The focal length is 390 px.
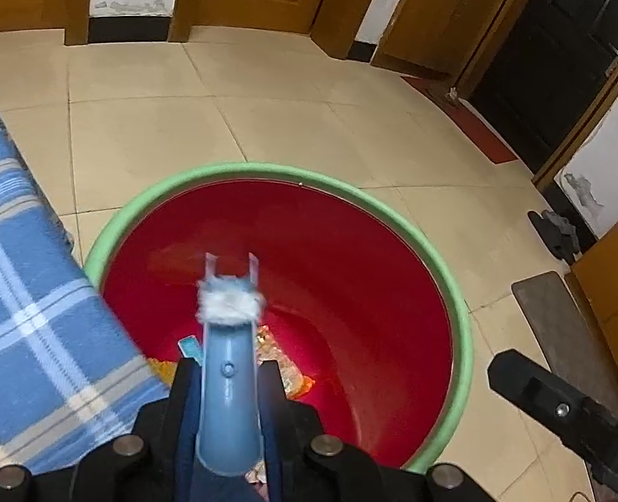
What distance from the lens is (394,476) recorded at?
7.3 cm

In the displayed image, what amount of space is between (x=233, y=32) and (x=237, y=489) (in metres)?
2.037

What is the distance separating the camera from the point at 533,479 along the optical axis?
829mm

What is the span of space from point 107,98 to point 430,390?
1.272 meters

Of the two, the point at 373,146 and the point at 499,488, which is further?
the point at 373,146

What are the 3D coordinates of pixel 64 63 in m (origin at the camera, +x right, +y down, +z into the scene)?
(-0.875, -0.731, 1.145)

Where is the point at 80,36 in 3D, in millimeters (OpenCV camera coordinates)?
(-882, -910, 1236)

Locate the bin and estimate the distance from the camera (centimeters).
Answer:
[460, 334], 24.5 centimeters

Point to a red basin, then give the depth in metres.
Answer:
(367, 295), 0.343 metres

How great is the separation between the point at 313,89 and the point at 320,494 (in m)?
1.712

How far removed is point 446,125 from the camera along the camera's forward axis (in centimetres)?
196.9

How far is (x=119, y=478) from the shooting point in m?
0.058

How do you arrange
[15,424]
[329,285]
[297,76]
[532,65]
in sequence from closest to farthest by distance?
[15,424], [329,285], [297,76], [532,65]

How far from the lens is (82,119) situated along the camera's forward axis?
1002mm

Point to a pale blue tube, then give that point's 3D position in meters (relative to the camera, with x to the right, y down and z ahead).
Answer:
[228, 410], at (-0.022, 0.045, 0.103)

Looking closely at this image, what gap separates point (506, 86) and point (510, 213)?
115.8cm

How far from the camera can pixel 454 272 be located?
119.3cm

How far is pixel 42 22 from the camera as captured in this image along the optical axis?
1233mm

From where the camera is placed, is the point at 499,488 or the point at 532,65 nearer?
the point at 499,488

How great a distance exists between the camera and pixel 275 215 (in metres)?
0.317
